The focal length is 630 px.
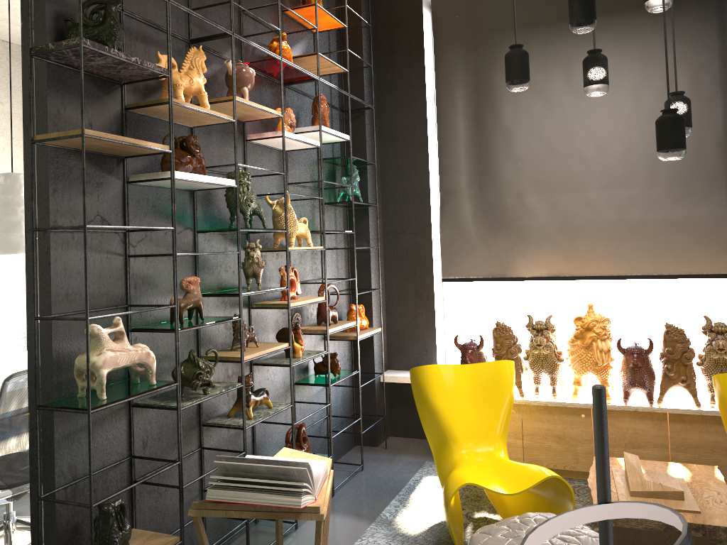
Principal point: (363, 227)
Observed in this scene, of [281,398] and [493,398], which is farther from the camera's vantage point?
[281,398]

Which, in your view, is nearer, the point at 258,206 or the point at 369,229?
the point at 258,206

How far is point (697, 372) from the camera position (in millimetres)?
4704

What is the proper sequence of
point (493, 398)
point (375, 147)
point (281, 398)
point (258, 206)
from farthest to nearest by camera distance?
point (375, 147), point (281, 398), point (493, 398), point (258, 206)

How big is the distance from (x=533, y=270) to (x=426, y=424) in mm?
1701

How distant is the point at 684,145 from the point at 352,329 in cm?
273

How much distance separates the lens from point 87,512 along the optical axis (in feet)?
8.44

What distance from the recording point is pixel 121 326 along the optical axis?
8.40ft

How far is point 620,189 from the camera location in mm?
4670

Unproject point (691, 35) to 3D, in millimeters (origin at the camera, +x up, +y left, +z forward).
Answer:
(1374, -2354, 4511)

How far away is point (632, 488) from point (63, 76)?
3.26 meters

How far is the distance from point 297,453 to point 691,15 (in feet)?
13.2

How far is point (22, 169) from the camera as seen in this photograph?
2441 millimetres

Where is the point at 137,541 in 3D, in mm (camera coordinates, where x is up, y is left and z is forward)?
(-1334, 960, 2665)

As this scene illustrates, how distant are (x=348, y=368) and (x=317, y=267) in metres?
0.97

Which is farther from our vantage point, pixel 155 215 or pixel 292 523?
pixel 292 523

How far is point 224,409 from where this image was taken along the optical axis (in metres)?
3.47

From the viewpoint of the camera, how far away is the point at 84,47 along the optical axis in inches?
93.5

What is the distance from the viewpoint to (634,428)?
4.05m

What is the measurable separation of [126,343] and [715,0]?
447 cm

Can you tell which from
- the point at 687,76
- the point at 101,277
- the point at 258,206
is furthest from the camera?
the point at 687,76

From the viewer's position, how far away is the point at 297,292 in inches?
158

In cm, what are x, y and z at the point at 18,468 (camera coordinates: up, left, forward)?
(-91, 130, 236)
